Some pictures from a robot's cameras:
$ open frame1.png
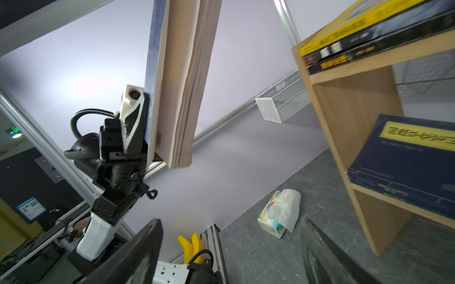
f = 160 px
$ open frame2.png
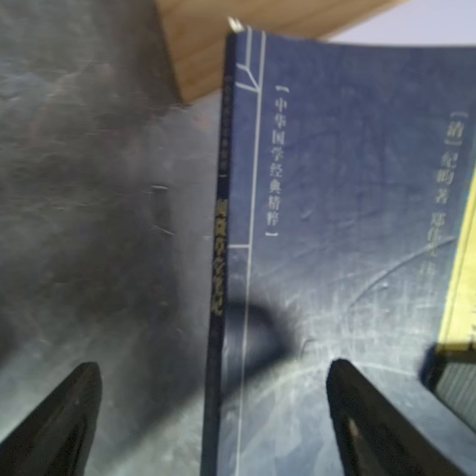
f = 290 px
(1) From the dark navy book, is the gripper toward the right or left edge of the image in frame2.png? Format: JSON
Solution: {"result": "left"}
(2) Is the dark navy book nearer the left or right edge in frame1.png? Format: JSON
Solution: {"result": "right"}
